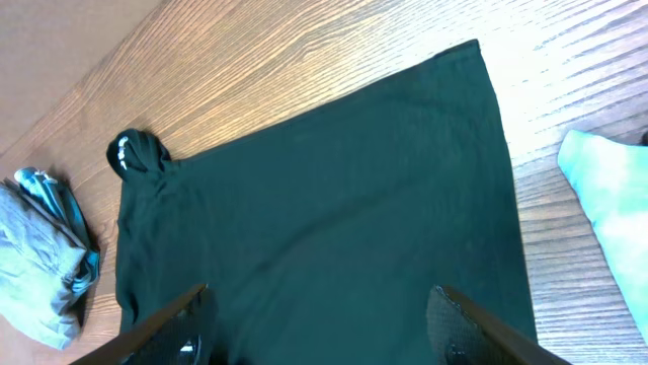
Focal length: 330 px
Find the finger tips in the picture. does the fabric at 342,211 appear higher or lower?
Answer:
Higher.
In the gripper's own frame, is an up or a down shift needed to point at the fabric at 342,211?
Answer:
Down.
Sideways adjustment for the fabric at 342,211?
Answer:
Right: 2.1 centimetres.
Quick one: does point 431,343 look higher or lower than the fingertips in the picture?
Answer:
Lower.
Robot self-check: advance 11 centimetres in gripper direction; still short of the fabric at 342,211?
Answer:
Yes.
